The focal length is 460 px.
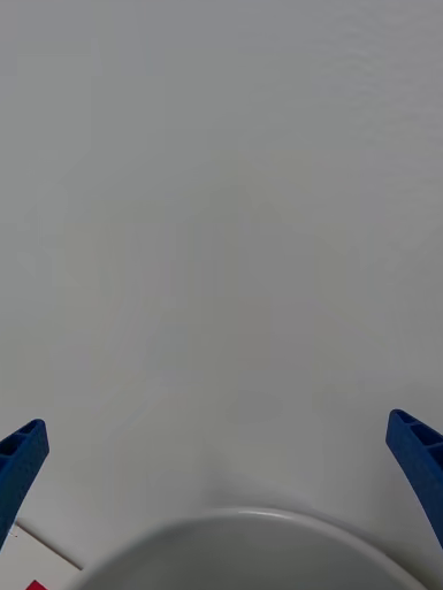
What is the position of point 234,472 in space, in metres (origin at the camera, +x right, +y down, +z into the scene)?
(0.007, 0.104, 0.265)

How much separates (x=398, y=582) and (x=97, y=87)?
0.895 feet

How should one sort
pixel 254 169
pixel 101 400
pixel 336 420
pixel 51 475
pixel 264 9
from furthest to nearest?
pixel 51 475
pixel 101 400
pixel 336 420
pixel 254 169
pixel 264 9

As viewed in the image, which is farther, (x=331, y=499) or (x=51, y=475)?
(x=51, y=475)

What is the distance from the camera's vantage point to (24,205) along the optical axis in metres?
0.27

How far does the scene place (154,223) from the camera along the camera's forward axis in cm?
22.5

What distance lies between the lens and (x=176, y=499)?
31.3cm

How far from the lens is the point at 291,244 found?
0.19 m

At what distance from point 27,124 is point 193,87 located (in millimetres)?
112

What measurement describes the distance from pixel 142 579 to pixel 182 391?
103 mm

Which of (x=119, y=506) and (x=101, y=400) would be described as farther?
(x=119, y=506)

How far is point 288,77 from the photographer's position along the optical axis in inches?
6.55

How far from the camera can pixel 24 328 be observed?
1.079ft

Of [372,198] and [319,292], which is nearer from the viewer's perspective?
[372,198]

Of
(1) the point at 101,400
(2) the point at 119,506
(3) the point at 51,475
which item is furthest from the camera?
(3) the point at 51,475

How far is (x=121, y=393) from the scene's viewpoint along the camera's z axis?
0.29m

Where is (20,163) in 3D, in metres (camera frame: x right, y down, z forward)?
(-0.117, -0.076, 0.261)

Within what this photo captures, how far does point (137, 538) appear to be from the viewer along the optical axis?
0.24m

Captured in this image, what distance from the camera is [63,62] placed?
217mm

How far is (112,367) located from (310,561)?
0.525ft

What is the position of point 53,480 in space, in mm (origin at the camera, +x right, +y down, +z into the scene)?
(-154, 170, 408)

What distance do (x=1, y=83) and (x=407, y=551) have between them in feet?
1.06
